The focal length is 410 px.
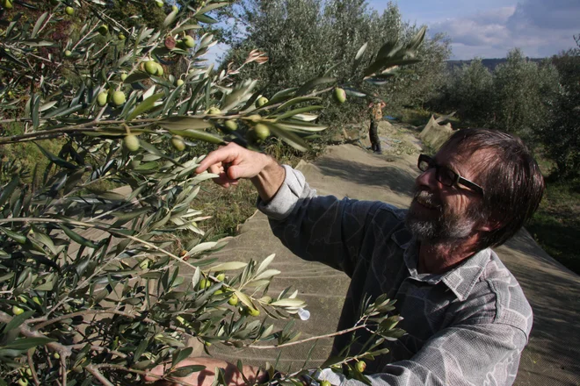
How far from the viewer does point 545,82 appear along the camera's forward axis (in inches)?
782

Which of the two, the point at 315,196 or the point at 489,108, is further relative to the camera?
the point at 489,108

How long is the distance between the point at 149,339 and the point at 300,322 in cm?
334

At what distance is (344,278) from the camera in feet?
16.1

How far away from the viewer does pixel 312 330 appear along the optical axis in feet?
13.6

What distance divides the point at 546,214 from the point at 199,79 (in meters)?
14.1

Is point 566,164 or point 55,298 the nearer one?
point 55,298

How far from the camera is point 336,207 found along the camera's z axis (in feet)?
6.65

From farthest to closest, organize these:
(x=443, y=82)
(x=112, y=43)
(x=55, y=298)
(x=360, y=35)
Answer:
(x=443, y=82) → (x=360, y=35) → (x=112, y=43) → (x=55, y=298)

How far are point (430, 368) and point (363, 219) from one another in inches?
33.8

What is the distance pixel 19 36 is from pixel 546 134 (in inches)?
651

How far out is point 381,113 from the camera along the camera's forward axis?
13.8 meters

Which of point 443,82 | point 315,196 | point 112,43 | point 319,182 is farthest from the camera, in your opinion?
point 443,82

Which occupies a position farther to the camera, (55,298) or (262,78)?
(262,78)

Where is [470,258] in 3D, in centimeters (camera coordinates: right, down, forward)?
(72, 26, 166)

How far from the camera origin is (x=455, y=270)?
5.17 ft

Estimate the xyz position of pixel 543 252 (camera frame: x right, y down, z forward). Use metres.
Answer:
(5.36, 1.25, 8.74)

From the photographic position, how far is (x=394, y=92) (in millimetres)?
14906

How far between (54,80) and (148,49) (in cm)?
69

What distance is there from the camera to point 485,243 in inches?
68.9

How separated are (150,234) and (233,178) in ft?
1.49

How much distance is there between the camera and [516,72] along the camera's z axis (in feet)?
67.8

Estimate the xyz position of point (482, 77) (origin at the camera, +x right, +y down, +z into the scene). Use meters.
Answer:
(11.67, -6.99, 25.00)
